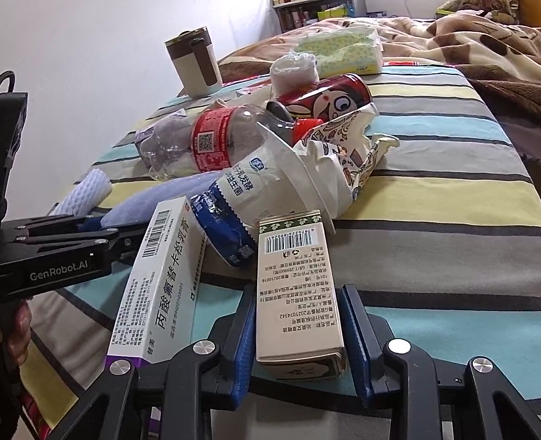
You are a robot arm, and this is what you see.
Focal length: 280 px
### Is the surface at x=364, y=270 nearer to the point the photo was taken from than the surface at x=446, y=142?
Yes.

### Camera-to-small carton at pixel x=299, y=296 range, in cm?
10.1 cm.

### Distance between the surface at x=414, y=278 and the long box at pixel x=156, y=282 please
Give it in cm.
12.3 cm.

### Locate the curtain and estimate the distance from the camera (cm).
I can't find the curtain in this picture.

